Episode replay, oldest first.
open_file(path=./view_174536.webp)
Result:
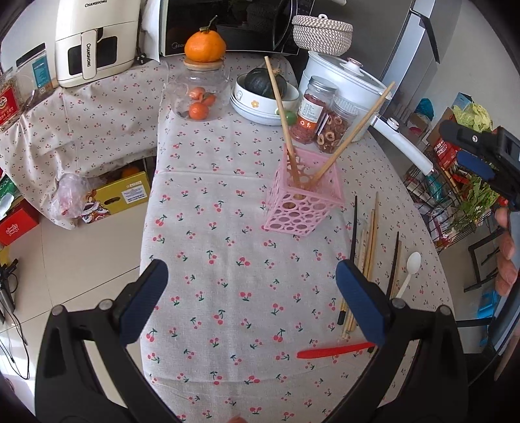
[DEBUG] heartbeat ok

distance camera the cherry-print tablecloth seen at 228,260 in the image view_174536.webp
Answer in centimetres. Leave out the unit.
24.7
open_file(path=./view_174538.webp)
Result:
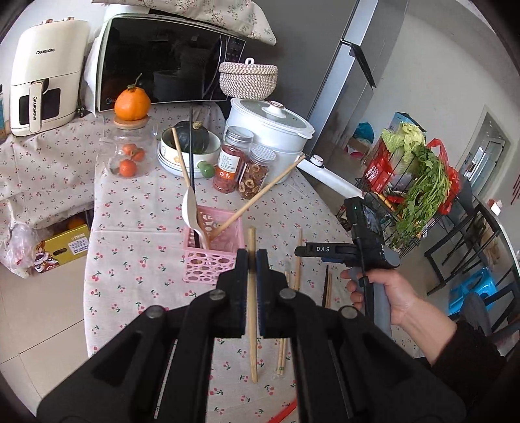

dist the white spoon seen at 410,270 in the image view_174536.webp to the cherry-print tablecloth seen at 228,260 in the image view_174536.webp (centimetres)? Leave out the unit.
33.2
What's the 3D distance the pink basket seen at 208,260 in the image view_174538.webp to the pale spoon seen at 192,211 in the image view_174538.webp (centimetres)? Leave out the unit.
6.5
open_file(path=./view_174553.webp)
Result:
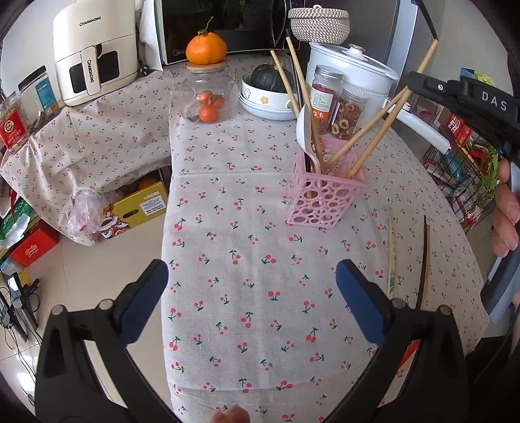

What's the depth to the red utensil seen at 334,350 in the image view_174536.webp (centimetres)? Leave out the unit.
18.9
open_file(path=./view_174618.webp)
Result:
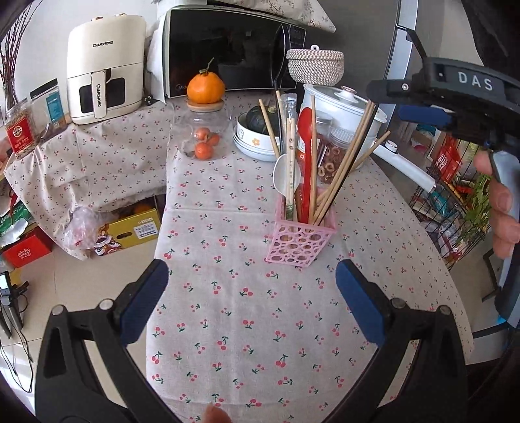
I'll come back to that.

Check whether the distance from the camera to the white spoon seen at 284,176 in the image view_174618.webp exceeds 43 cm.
no
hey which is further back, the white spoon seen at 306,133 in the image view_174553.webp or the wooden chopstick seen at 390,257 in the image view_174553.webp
wooden chopstick
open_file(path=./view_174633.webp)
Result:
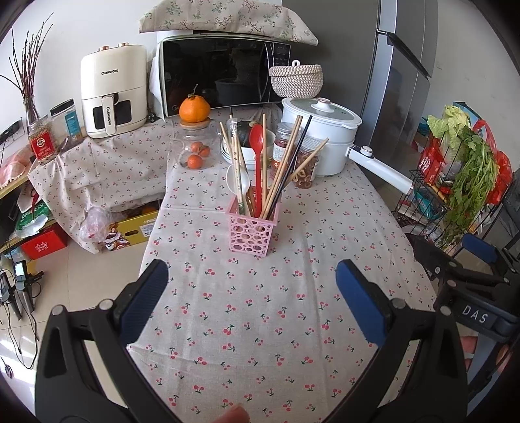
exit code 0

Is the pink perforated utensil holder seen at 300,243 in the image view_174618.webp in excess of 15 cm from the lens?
yes
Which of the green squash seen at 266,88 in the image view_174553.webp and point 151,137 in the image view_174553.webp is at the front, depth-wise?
green squash seen at 266,88 in the image view_174553.webp
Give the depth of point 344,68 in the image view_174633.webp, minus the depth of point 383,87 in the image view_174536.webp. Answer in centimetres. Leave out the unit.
21.4
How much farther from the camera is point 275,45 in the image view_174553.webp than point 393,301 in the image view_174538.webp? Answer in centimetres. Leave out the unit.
26.3
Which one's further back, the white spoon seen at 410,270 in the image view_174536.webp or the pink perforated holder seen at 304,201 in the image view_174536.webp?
white spoon
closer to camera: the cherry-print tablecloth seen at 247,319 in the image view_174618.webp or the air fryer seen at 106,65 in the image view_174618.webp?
cherry-print tablecloth
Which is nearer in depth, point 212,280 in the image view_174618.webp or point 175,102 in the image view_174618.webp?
point 212,280 in the image view_174618.webp
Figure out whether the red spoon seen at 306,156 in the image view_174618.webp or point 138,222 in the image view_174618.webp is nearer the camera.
red spoon seen at 306,156 in the image view_174618.webp
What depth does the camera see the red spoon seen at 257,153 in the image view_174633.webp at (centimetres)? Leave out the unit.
32.4
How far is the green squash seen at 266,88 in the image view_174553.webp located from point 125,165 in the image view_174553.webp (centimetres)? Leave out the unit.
40.9
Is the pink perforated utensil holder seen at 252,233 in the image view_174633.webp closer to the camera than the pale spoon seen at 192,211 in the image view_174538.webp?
no
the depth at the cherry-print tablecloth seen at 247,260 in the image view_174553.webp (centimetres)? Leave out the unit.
23.3
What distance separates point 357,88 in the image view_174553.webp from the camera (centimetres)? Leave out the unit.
31.6
